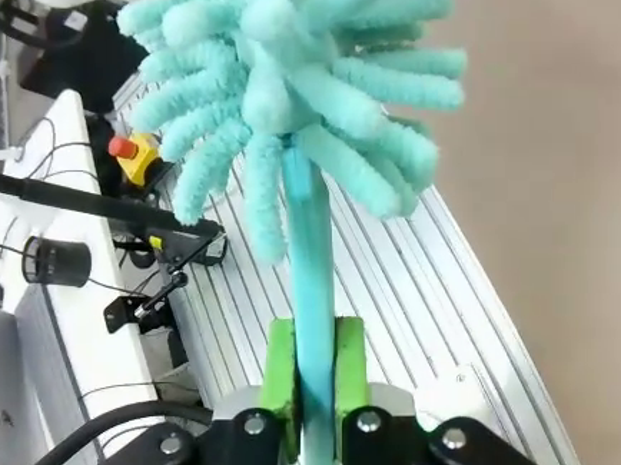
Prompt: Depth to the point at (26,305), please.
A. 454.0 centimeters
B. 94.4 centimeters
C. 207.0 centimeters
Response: B.

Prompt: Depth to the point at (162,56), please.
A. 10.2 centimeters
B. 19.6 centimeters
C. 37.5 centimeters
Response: A.

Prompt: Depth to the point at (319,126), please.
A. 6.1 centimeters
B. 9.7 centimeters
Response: B.

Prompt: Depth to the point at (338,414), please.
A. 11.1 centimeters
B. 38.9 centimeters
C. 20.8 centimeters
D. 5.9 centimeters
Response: A.

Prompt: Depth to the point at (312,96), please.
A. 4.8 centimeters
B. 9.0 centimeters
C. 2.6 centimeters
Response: B.

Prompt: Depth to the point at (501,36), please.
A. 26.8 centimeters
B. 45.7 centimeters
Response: B.

